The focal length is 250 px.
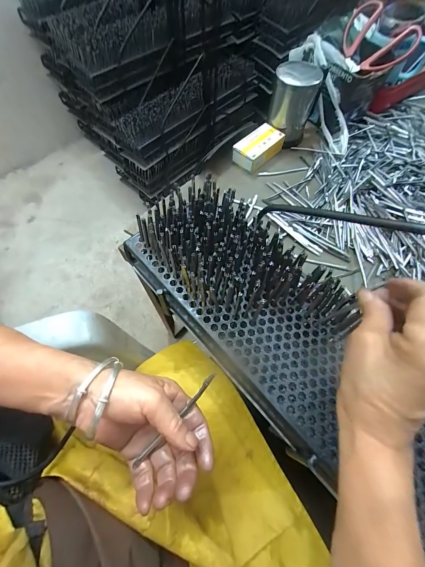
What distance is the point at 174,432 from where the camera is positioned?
208 mm

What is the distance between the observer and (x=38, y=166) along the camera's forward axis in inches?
43.66

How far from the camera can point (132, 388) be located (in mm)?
210

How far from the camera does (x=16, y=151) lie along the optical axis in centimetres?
108.7

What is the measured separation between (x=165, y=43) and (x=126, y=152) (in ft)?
1.159

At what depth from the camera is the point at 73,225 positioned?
3.312 ft

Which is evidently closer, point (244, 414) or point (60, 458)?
point (60, 458)

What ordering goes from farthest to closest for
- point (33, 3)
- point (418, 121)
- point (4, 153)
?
point (4, 153)
point (33, 3)
point (418, 121)

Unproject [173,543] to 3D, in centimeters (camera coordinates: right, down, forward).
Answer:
(-3.7, 24.8, 23.8)

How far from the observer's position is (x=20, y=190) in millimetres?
1048

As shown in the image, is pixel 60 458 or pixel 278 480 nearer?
pixel 60 458

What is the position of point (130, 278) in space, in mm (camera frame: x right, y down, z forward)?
(-313, -19, 951)

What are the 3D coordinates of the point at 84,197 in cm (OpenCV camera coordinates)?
(-54.2, -36.6, 106.0)

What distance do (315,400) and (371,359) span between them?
0.103 meters

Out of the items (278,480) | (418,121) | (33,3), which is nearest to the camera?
(278,480)

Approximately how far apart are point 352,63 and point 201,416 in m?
0.651

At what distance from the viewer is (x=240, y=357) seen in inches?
10.13

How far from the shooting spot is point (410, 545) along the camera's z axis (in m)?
0.129

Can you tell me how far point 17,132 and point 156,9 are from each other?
2.404ft

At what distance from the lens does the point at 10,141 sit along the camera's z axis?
1.049 m

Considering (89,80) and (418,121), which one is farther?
(89,80)

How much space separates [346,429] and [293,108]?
489mm

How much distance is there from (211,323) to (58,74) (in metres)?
1.071
